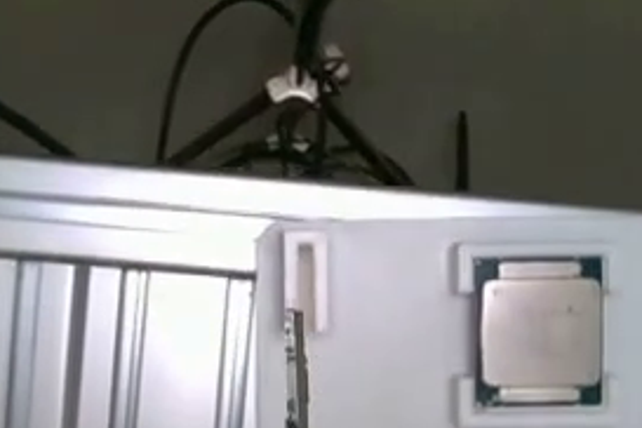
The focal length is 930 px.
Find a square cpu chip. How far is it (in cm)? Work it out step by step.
Location: (537, 304)
Opposite edges: (538, 259), (538, 405)
Apparent span = 405 - 259 = 146 px
Actual span ~ 5.1 cm
Distance from the camera = focal length * actual span / apparent span = 930 * 5.1 / 146 = 32.5 cm
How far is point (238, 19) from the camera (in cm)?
118.0
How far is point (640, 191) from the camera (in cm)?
116.8
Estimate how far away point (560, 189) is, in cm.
116.8
